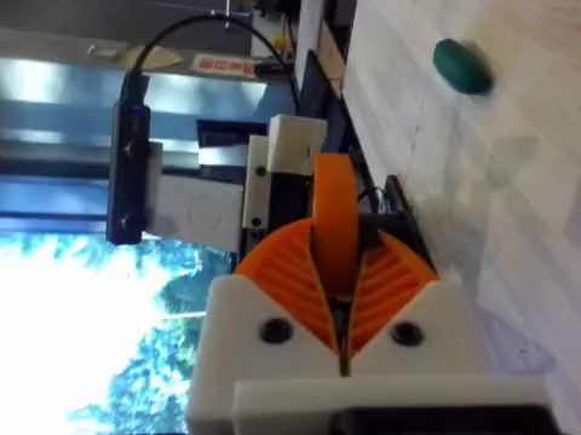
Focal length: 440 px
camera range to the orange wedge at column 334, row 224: 18.7 centimeters
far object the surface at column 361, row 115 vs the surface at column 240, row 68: the surface at column 240, row 68
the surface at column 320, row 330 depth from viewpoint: 15.2 centimeters
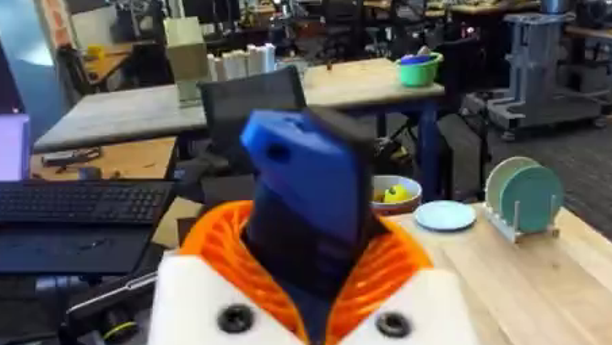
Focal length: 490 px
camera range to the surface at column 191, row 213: 120.7 centimeters
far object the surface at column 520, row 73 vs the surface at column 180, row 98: the surface at column 520, row 73
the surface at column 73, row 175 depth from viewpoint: 178.4 centimeters
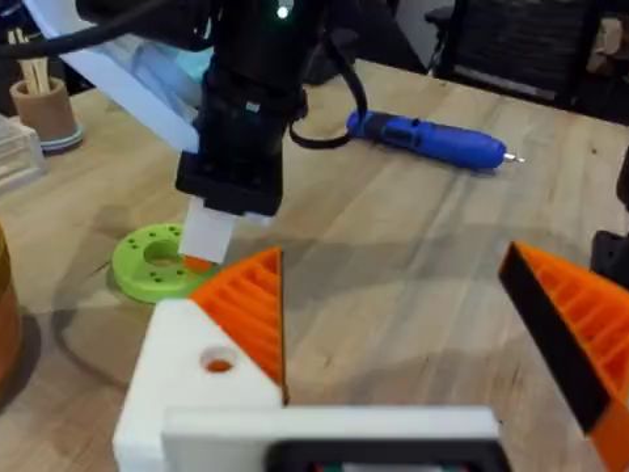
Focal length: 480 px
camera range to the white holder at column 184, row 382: 14.2 centimeters
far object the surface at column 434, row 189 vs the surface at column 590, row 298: the surface at column 434, row 189
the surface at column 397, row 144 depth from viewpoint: 64.7 centimeters
